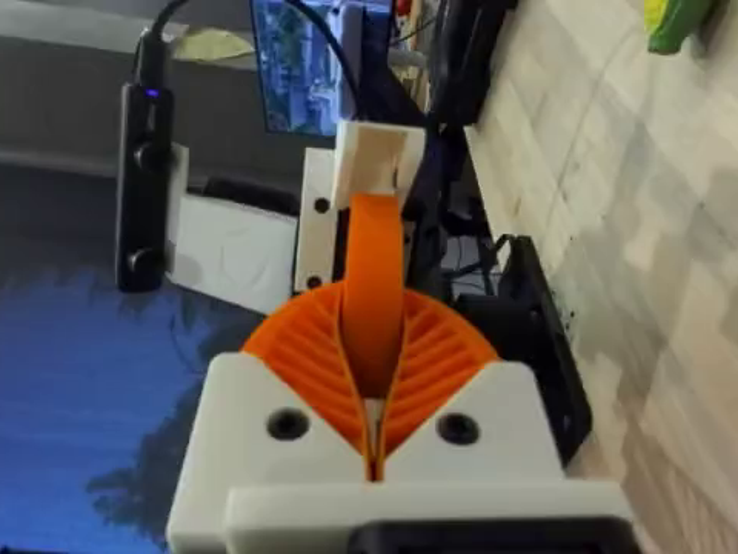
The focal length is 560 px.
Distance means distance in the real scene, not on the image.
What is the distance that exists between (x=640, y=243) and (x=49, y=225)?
10.238 feet

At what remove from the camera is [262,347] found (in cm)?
16.6

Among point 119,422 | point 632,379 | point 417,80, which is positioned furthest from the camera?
point 119,422

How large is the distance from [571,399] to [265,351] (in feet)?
0.89

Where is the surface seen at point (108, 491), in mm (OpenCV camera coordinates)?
(-987, 813, 2121)

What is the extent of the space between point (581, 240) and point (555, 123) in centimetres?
13.2

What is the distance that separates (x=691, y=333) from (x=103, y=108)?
3193mm

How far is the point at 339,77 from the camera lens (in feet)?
5.25

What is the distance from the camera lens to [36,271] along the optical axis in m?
2.69

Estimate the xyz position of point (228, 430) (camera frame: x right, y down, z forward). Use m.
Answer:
(-0.034, 0.037, 0.138)

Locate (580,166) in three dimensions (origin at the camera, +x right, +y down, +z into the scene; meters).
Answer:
(0.161, -0.084, 0.432)

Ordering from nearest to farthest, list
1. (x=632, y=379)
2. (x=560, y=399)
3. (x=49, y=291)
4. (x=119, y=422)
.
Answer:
(x=632, y=379) < (x=560, y=399) < (x=119, y=422) < (x=49, y=291)

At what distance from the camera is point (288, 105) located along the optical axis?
1731mm

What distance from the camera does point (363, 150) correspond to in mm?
235

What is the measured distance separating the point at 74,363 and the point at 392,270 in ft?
8.57

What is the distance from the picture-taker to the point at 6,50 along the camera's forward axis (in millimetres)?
2795

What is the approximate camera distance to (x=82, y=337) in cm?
250.7

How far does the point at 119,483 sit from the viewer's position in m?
2.15

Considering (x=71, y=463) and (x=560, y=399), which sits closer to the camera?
(x=560, y=399)

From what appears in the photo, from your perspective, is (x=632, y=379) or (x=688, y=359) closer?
(x=688, y=359)

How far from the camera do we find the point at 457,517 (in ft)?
0.35

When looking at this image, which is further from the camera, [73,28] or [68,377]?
[73,28]

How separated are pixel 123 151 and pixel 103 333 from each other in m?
2.46
